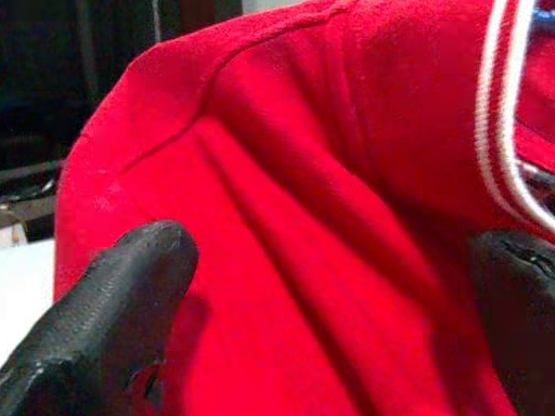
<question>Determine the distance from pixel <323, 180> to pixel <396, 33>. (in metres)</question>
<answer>approximately 0.045 metres</answer>
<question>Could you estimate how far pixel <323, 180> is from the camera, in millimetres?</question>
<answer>approximately 125 millimetres</answer>
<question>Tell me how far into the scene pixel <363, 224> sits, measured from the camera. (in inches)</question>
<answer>approximately 4.7 inches</answer>
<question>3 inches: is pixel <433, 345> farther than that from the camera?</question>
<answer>yes</answer>
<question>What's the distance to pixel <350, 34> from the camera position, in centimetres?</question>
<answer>approximately 14.3 centimetres</answer>
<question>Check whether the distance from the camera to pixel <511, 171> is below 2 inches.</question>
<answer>no</answer>
